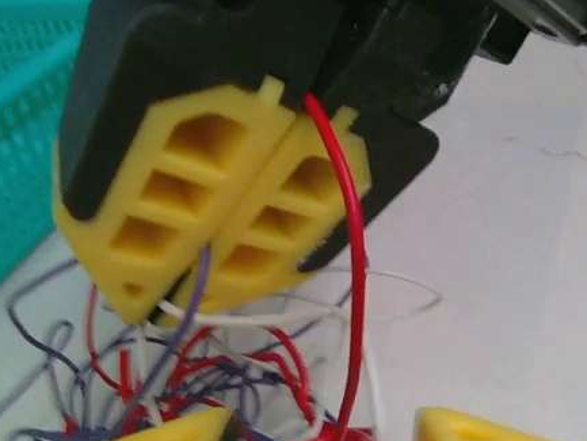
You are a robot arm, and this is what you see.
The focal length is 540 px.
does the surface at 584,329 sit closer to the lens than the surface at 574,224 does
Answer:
Yes
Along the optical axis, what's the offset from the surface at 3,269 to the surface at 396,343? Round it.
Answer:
Approximately -3 inches.
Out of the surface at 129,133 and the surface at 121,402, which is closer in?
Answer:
The surface at 129,133 is the nearer one.
